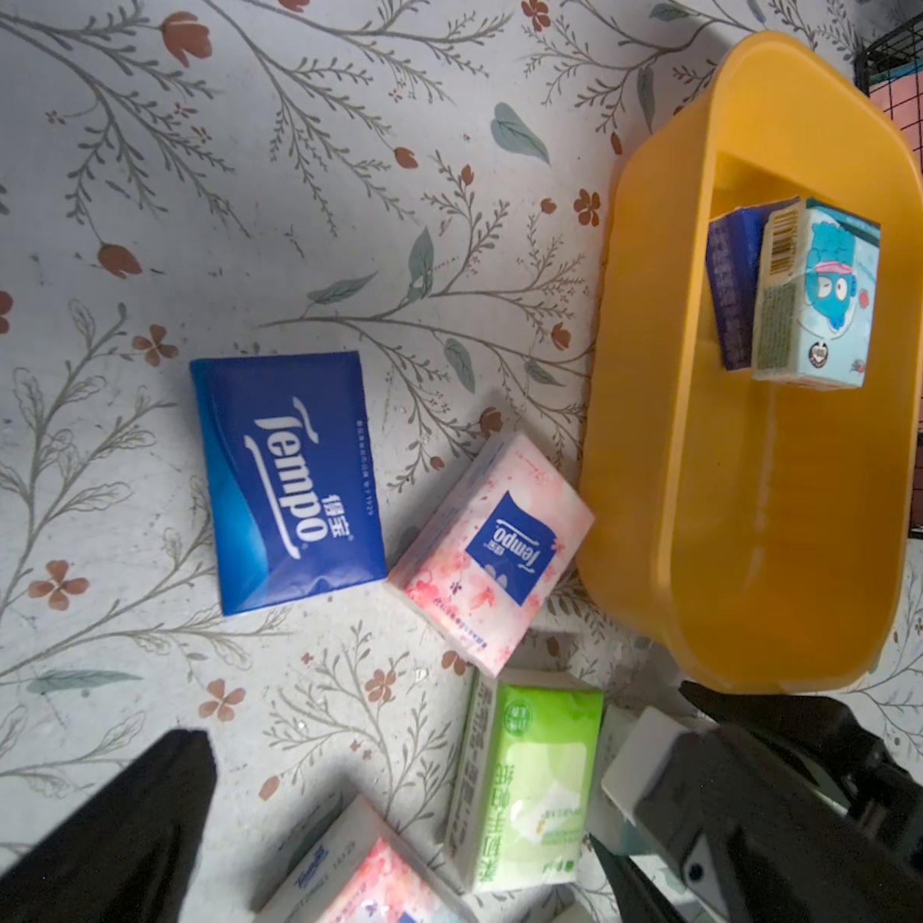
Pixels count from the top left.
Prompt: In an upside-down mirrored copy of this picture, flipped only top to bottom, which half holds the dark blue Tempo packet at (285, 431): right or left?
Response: Left

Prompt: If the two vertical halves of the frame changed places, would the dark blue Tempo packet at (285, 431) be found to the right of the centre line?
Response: Yes

